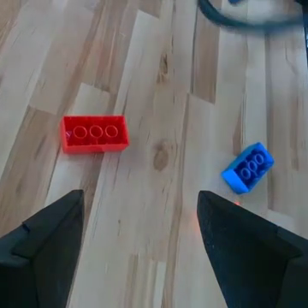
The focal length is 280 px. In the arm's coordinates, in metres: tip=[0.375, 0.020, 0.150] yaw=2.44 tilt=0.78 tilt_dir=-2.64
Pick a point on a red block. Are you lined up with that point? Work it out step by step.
Red block: pixel (93, 135)
Going straight down, the gripper lands at: (72, 238)
Offset right in the image ≈ 0.011 m
Offset up in the image ≈ 0.094 m
Image right, in the arm's axes = (cos(yaw), sin(yaw)) = (cos(2.44), sin(2.44)) = (-0.764, 0.645)
Image up, in the arm's axes = (-sin(yaw), cos(yaw)) = (-0.645, -0.764)
Move = offset right · image right + offset up · image up = 0.011 · (-0.764, 0.645) + 0.094 · (-0.645, -0.764) = (-0.069, -0.065) m
New position = tip + move = (0.375, 0.020) + (-0.069, -0.065) = (0.306, -0.045) m
Distance to move = √((-0.069)² + (-0.065)²) = 0.095 m
Lined up (within 0.02 m)? 0.095 ≥ 0.02, so no
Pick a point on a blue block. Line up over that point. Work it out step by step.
Blue block: pixel (247, 167)
Going straight down, the gripper lands at: (72, 238)
Offset right in the image ≈ 0.201 m
Offset up in the image ≈ 0.085 m
Image right, in the arm's axes = (cos(yaw), sin(yaw)) = (cos(2.44), sin(2.44)) = (-0.764, 0.645)
Image up, in the arm's axes = (-sin(yaw), cos(yaw)) = (-0.645, -0.764)
Move = offset right · image right + offset up · image up = 0.201 · (-0.764, 0.645) + 0.085 · (-0.645, -0.764) = (-0.208, 0.065) m
New position = tip + move = (0.375, 0.020) + (-0.208, 0.065) = (0.167, 0.085) m
Distance to move = √((-0.208)² + 0.065²) = 0.218 m
Lined up already (within 0.02 m)? 0.218 ≥ 0.02, so no
